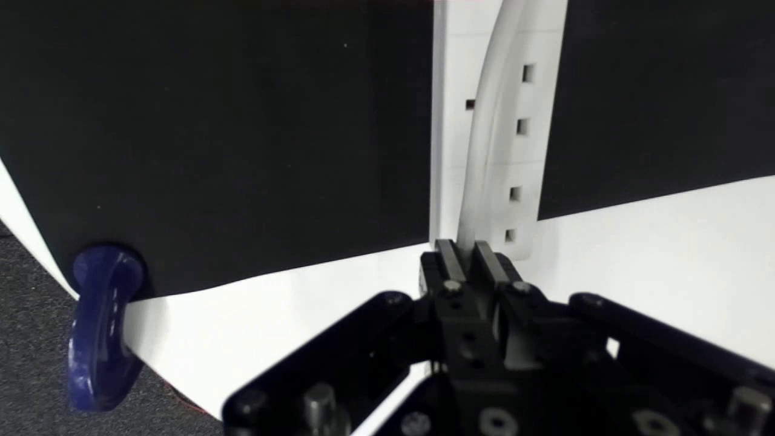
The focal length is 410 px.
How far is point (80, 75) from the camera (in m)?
0.170
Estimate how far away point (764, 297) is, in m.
0.299
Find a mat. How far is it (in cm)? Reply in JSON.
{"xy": [242, 134], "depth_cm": 19.0}
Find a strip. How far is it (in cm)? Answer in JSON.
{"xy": [539, 145], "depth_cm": 18.8}
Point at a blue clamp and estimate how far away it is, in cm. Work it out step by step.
Pixel: (103, 326)
Edge pixels: (103, 411), (108, 245)
Span in the image = √((108 − 103)² + (411 − 245)²) = 166 px
Real span ≈ 8.7 cm
Distance from the camera = focal length × real span / span in the image = 410 × 8.7 / 166 = 21.5 cm
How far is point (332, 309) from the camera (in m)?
0.240
